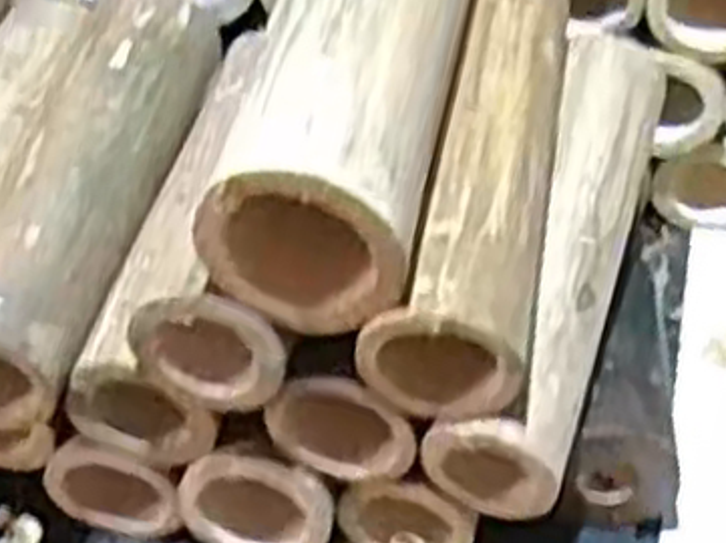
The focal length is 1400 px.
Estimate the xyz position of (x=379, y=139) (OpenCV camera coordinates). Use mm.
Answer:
(4, -35, 376)

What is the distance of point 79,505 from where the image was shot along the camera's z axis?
48.9 centimetres

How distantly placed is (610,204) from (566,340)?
60 mm

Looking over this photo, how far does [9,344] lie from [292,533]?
0.377 feet

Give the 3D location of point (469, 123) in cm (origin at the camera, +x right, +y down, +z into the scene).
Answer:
(3.3, -4.6, 43.9)

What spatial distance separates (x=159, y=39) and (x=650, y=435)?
0.23 meters

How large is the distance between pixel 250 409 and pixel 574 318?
0.346 feet

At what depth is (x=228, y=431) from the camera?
445mm

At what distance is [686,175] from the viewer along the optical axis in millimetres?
589

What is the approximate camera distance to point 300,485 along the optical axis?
452mm

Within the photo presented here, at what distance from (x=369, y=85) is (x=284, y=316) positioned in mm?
68

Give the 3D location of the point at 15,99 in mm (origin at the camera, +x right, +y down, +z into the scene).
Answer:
(-129, -63, 528)

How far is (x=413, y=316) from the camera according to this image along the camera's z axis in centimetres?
38.8

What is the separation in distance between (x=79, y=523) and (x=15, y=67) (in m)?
0.18

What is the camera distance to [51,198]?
45.9cm

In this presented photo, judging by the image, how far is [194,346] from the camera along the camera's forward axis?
416 mm

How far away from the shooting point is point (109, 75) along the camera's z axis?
1.645 feet

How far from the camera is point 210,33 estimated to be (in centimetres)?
53.0
